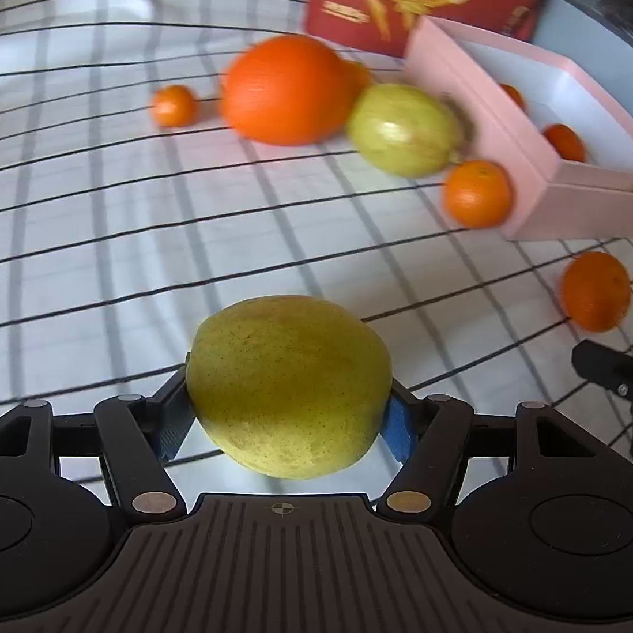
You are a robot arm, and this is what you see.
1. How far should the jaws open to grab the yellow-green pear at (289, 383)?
About 5.8 centimeters.
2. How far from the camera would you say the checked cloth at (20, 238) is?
About 20.2 centimeters.
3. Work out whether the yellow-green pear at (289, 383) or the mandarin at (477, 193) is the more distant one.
The mandarin.
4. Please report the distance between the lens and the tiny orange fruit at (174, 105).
About 25.4 centimeters.
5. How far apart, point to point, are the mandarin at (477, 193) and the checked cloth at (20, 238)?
About 25.4 centimeters.
